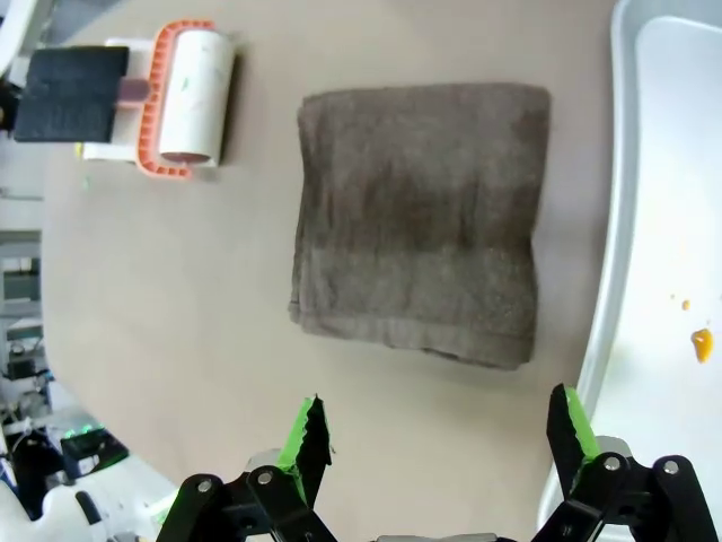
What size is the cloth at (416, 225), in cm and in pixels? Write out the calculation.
True size: about 15.6 cm
Edges: (408, 349), (426, 85)
Apparent size = sqrt((426 - 408)^2 + (349 - 85)^2) = 265 px
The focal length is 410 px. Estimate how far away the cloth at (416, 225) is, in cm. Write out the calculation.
Depth = focal length * true size / apparent size = 410 * 15.6 / 265 = 24.1 cm
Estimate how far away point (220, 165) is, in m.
0.320
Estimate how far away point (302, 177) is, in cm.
28.1
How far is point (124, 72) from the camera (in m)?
0.245
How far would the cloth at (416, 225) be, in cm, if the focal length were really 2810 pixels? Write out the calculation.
Depth = focal length * true size / apparent size = 2810 * 15.6 / 265 = 165.4 cm
